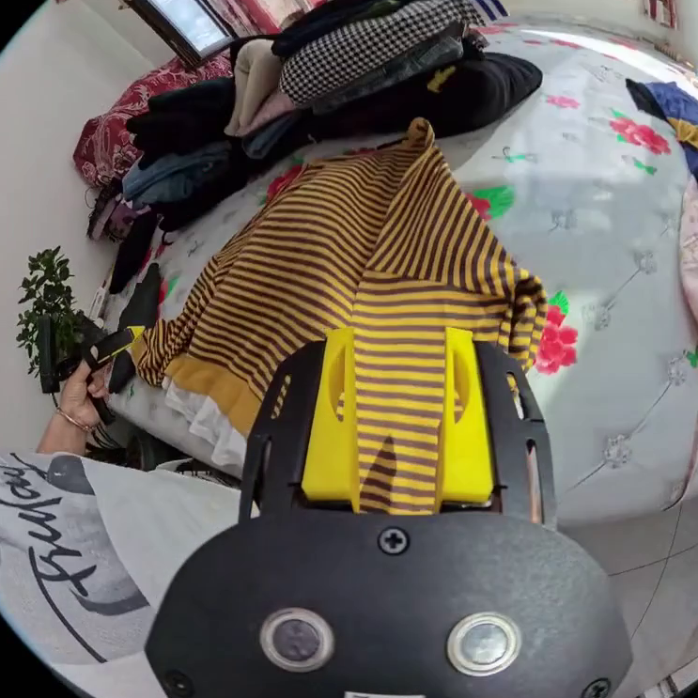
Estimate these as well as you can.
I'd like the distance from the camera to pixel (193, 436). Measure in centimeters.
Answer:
41.0 centimeters, roughly.
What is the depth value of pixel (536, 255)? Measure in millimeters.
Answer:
The depth is 251 millimeters.
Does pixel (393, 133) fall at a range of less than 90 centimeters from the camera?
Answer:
Yes.
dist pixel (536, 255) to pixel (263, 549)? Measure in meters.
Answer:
I'd say 0.356 meters.
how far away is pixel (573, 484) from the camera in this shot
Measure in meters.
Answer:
Roughly 0.173 meters from the viewpoint.
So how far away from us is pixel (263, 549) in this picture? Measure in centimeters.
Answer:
About 4.6 centimeters from the camera.
